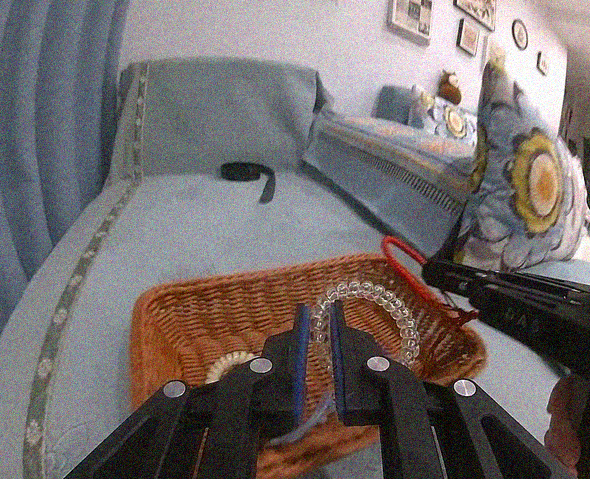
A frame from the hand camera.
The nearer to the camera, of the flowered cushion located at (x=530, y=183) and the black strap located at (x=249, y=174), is the flowered cushion.
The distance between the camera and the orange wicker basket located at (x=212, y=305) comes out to 26.8 centimetres.
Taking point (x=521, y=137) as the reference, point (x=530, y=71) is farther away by 114.2 centimetres.
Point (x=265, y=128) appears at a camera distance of 99.1 centimetres.
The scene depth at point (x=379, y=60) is 116.6 centimetres.
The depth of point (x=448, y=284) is 16.0 centimetres.
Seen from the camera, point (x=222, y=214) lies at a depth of 59.5 centimetres.
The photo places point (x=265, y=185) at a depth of 83.3 centimetres.
